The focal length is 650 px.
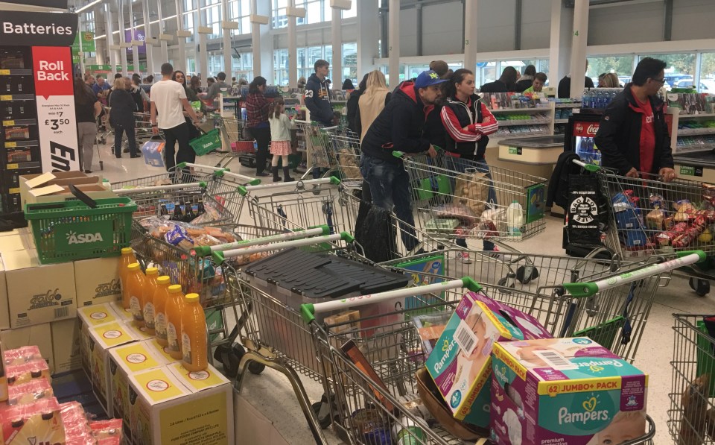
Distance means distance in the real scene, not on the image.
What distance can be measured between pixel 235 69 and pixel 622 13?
21769 mm

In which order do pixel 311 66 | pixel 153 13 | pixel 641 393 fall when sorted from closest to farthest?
1. pixel 641 393
2. pixel 311 66
3. pixel 153 13

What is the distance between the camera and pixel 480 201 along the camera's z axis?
5.04 m

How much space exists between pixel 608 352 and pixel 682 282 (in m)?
4.04

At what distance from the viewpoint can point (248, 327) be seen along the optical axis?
328cm

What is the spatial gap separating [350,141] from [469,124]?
324 cm

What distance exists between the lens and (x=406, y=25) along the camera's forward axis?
2509 cm

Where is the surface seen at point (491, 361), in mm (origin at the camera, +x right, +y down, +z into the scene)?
(382, 395, 1840)

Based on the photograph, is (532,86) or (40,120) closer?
(40,120)

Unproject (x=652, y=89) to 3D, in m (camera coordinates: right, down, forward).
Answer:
(2.23, -1.01, 4.91)

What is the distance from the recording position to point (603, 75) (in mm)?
9773

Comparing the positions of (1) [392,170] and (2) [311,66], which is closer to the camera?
(1) [392,170]

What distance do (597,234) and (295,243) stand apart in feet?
9.48

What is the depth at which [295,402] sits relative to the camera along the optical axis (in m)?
3.47

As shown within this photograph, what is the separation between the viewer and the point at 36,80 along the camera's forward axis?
5027 mm

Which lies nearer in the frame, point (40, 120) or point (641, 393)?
point (641, 393)

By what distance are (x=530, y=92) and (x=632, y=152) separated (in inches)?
187

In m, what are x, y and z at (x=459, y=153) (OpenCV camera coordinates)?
(0.88, -0.59, 5.59)

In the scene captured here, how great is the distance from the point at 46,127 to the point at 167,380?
3240 millimetres

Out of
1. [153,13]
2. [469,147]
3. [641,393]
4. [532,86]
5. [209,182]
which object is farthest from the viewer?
[153,13]

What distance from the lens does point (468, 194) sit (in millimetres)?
5113

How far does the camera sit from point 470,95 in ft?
18.6

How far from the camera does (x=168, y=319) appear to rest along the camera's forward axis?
9.59 ft
